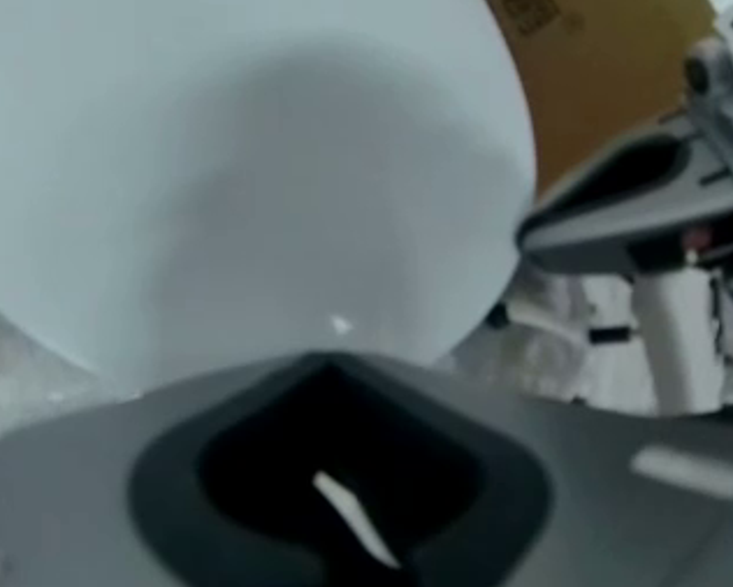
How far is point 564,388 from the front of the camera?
36.68 inches

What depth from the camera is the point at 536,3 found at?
0.401m

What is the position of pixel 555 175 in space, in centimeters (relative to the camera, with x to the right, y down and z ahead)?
(33.1, -18.5, 54.9)

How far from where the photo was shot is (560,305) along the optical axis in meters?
1.058

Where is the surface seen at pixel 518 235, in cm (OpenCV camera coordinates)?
(7.8, -2.7, 17.5)

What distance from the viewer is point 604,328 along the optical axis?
34.54 inches

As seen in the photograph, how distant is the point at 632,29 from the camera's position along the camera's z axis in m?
0.337

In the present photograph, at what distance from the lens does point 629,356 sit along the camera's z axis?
1.130 metres

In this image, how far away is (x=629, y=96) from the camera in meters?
0.395

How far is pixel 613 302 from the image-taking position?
3.570 ft

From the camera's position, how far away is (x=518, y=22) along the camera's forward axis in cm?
43.9
